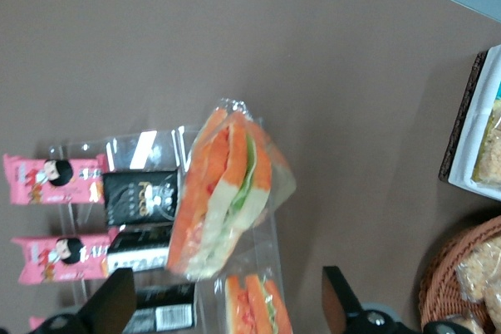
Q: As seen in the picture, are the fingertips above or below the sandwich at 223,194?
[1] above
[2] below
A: 2
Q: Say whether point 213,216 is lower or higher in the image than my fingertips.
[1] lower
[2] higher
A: 2
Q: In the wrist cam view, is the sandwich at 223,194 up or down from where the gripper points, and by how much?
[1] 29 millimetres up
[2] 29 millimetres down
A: 1
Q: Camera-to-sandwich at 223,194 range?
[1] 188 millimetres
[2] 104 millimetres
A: 1
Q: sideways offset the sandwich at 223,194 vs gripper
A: 6 millimetres left
